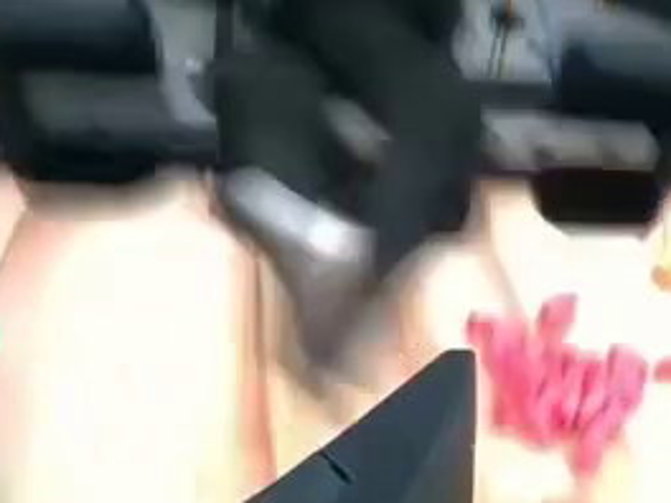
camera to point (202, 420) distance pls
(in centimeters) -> 39.8
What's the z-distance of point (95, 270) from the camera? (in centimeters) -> 49.7
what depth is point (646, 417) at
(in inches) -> 16.2
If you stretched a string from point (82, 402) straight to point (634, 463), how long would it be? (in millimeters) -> 259
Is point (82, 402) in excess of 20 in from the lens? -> No
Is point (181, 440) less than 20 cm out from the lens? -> No
